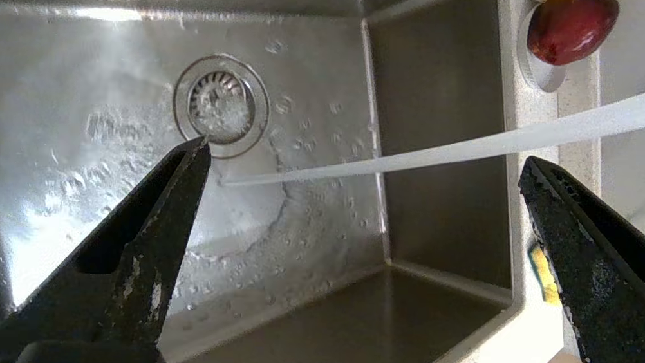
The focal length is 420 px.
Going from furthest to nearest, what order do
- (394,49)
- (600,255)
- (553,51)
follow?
1. (394,49)
2. (553,51)
3. (600,255)

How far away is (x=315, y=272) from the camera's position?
1.984 ft

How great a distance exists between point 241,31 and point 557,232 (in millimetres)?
482

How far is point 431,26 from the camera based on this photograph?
0.56m

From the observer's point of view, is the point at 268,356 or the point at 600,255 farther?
the point at 268,356

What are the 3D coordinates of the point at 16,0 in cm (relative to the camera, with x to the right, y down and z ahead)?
(-26.5, -15.7, 36.3)

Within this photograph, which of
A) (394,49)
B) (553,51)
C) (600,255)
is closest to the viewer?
(600,255)

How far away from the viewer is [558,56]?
472 mm

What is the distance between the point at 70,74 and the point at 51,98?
2.9 cm

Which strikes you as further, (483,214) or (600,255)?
(483,214)

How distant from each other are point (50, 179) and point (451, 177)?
18.60 inches

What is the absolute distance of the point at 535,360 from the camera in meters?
0.54

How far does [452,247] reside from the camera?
23.43 inches

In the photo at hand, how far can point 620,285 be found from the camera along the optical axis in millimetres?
77

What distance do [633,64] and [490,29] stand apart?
177mm

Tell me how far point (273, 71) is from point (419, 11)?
0.22 m

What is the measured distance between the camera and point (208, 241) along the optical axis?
50.9 centimetres

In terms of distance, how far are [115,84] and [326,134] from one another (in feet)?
0.93

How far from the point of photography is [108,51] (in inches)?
16.73

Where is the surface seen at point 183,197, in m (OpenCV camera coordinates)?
(-0.034, 0.004, 0.105)

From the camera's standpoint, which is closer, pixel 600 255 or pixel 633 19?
pixel 600 255

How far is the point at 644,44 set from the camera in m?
0.48

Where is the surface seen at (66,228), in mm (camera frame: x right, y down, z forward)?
(-254, 47, 419)
